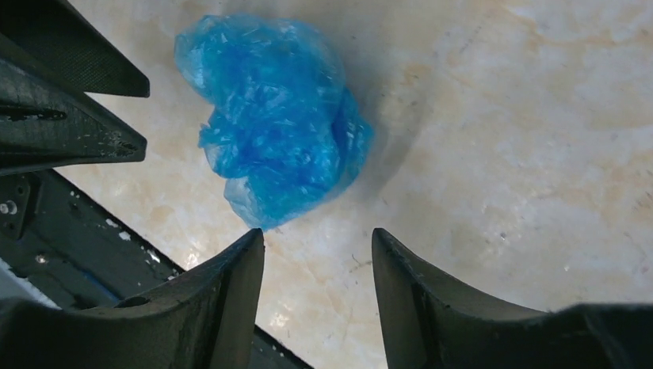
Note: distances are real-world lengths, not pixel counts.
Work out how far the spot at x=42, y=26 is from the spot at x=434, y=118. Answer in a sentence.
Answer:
The spot at x=434, y=118 lies at a distance from the spot at x=42, y=26 of about 0.207 m.
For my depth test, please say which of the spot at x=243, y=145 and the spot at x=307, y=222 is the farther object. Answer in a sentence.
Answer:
Comparing the spot at x=307, y=222 and the spot at x=243, y=145, the more distant object is the spot at x=307, y=222.
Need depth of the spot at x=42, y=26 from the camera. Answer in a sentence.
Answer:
From the viewpoint of this photo, the spot at x=42, y=26 is 0.167 m away.
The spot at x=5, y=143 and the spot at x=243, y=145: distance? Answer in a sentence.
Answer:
Going straight from the spot at x=5, y=143 to the spot at x=243, y=145 covers 0.092 m.
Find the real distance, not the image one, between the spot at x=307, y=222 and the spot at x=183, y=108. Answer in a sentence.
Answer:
The real-world distance between the spot at x=307, y=222 and the spot at x=183, y=108 is approximately 0.121 m.
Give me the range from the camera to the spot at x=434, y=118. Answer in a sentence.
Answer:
By my estimate, the spot at x=434, y=118 is 0.195 m from the camera.
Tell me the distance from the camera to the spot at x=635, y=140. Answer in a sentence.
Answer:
The camera depth at the spot at x=635, y=140 is 0.168 m.
